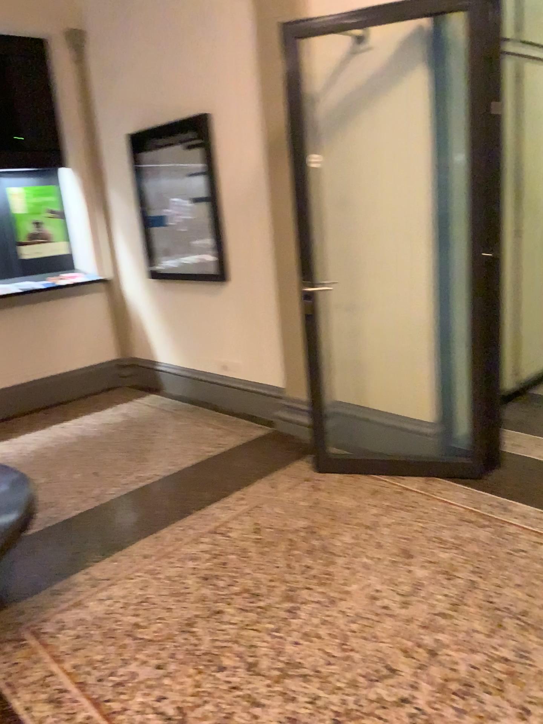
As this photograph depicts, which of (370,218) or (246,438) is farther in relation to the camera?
(246,438)

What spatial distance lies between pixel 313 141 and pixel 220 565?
7.69 ft

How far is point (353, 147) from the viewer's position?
325 centimetres

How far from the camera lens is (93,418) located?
4.58 meters

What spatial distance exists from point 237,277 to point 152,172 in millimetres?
1146

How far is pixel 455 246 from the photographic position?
293 cm

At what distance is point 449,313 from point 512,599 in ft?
4.67

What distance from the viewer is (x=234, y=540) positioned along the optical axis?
2.72m

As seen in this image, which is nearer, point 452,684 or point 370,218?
point 452,684

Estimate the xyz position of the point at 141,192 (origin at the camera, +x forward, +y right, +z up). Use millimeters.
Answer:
(4742, -1016, 1275)

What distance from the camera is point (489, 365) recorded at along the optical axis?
10.2 feet

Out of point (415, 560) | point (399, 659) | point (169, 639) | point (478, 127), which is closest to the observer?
point (399, 659)

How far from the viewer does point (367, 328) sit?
347 centimetres

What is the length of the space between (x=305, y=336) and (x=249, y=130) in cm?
149

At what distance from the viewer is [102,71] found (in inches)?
190

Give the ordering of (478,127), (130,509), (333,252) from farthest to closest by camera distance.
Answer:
(333,252) > (130,509) > (478,127)

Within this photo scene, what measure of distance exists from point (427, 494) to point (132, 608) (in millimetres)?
1484

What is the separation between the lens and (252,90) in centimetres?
365

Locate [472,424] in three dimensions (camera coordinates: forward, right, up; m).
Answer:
(3.10, 1.04, -0.36)

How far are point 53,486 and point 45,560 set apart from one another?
783 millimetres

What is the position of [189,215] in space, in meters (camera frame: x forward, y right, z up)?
(4.34, -0.58, 1.00)

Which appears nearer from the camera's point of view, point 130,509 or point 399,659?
point 399,659

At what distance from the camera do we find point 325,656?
1.98 m
